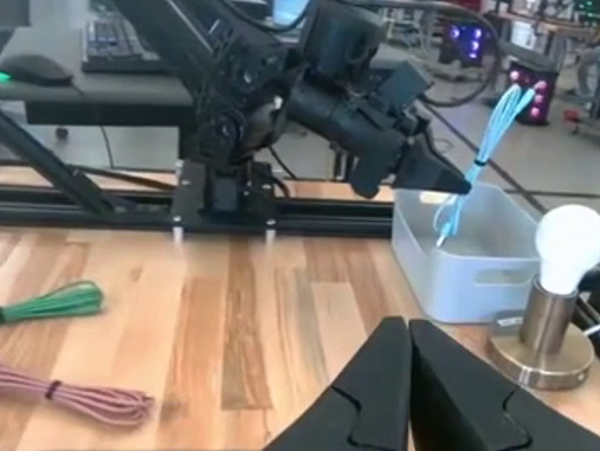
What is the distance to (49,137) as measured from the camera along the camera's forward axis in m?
0.958

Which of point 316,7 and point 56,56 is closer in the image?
point 316,7

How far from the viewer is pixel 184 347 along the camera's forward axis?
481mm

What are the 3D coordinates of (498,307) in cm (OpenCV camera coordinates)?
(19.9, 8.2, 52.8)

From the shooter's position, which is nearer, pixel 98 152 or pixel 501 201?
pixel 501 201

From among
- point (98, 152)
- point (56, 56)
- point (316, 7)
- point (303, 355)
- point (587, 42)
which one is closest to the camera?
point (303, 355)

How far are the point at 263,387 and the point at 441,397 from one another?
0.385 m

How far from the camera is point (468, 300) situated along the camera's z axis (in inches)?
20.59

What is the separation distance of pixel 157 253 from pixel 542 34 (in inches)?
204.96

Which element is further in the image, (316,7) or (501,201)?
(501,201)

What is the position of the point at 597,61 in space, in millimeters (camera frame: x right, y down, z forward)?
(2759, -1523, 4857)

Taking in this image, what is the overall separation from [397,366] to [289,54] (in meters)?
0.495

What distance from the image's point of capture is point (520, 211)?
617mm

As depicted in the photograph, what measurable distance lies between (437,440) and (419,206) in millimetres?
608

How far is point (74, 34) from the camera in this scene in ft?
4.117

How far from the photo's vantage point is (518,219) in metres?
0.620

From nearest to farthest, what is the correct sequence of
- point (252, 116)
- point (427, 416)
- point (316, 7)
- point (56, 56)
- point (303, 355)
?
point (427, 416)
point (303, 355)
point (316, 7)
point (252, 116)
point (56, 56)

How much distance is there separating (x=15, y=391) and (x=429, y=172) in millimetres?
400

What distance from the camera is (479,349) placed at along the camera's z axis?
0.503 metres

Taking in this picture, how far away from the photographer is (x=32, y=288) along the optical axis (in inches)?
21.41

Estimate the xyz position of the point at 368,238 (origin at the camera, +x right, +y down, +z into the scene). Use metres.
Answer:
(0.090, 0.016, 0.698)

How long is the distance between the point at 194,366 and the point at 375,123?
27.0 centimetres

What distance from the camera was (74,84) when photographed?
0.956 metres
